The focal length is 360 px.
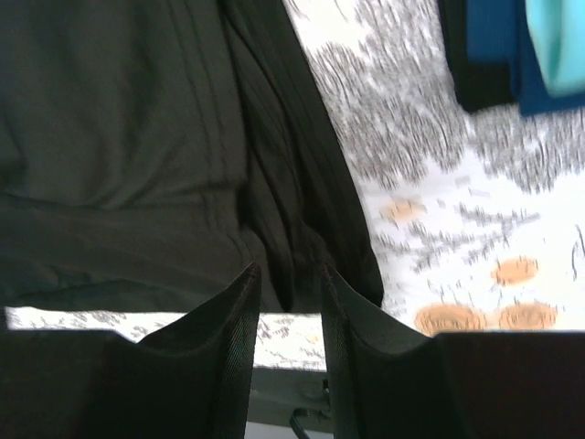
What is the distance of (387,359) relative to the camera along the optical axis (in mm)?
44

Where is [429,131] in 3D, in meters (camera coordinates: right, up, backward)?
(0.055, 0.037, -0.145)

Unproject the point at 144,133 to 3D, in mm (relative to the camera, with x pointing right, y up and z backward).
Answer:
(-67, 41, -163)

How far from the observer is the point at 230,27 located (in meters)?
0.136

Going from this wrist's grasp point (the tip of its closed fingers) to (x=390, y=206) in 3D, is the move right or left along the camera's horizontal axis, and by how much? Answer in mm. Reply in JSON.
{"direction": "right", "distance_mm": 49}

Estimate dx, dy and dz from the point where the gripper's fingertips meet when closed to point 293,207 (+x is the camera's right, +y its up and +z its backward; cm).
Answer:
(0.2, 2.7, -2.9)

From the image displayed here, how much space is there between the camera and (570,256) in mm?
166

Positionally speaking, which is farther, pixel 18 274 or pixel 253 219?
pixel 18 274

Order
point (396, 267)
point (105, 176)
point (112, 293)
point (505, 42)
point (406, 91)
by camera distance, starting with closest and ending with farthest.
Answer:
point (505, 42)
point (406, 91)
point (105, 176)
point (396, 267)
point (112, 293)

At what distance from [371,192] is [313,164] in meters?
0.031

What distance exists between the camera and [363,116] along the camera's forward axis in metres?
0.148

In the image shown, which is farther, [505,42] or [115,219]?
[115,219]

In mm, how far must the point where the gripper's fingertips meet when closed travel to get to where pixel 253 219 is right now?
43

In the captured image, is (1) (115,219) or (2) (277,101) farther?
(1) (115,219)

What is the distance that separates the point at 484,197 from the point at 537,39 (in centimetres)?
7.9

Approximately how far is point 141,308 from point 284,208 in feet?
0.582

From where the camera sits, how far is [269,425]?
0.400 meters

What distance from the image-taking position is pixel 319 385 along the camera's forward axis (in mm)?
310

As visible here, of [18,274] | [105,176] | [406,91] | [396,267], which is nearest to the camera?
[406,91]

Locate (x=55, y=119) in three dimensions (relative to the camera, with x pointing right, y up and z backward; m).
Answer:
(-0.112, 0.049, -0.167)

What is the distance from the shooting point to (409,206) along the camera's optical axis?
170 millimetres

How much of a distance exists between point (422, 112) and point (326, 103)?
3.8 cm

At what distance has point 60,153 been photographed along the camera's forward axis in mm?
175

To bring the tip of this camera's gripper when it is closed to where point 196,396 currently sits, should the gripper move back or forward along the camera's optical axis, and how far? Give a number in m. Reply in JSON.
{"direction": "back", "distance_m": 0.093}

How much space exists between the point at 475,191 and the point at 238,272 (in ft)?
0.419

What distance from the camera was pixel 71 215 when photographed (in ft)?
0.709

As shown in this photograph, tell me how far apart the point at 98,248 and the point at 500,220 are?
0.232 m
